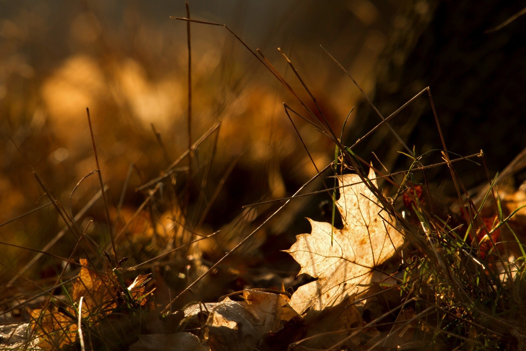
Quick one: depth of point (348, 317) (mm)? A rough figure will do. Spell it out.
four hundred thirty-four millimetres

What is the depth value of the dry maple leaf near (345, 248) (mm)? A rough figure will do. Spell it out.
four hundred forty-six millimetres

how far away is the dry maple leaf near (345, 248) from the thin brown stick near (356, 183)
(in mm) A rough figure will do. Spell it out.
fifty-one millimetres

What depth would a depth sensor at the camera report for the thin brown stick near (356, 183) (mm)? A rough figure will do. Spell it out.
four hundred twenty-three millimetres

